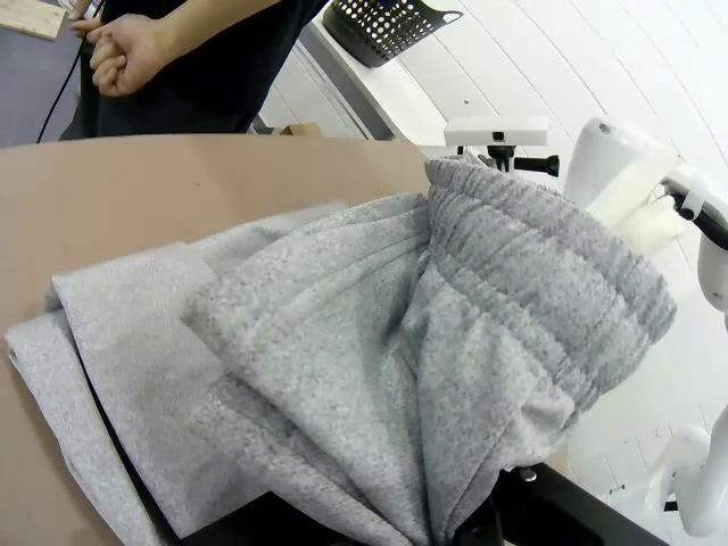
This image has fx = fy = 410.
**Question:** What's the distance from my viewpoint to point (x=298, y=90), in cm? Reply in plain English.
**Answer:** Point (x=298, y=90) lies at roughly 184.6 centimeters from the camera.

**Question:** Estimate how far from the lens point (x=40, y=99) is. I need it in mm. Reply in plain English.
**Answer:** Relative to the camera, point (x=40, y=99) sits at a depth of 952 millimeters.

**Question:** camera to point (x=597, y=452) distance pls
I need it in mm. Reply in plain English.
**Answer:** From where the picture was taken, point (x=597, y=452) is about 1797 millimeters away.

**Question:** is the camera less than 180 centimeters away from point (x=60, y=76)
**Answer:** Yes

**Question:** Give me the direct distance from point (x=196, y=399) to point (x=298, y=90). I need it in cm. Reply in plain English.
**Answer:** Between point (x=196, y=399) and point (x=298, y=90), the distance is 194.7 centimeters.

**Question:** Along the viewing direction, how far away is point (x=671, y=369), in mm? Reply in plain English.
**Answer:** The distance between the lens and point (x=671, y=369) is 1561 millimeters.

